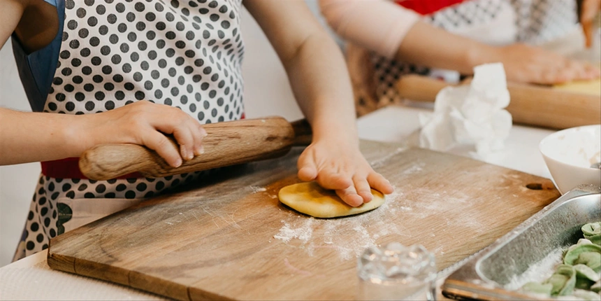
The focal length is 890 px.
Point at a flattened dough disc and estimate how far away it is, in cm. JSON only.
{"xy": [323, 200], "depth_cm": 99.2}
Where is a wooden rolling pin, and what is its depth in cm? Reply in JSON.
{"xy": [213, 144], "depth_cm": 101.1}
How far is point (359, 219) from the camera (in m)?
0.974
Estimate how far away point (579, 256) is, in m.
0.870
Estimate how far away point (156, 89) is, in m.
1.035
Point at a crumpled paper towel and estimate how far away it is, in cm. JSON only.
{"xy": [469, 115], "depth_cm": 126.4}
